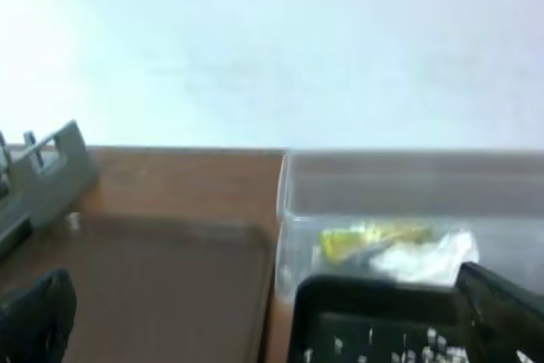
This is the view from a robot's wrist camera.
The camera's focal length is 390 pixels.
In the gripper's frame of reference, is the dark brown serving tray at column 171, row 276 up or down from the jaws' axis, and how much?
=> 21.3 cm down
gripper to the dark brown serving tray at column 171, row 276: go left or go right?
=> left
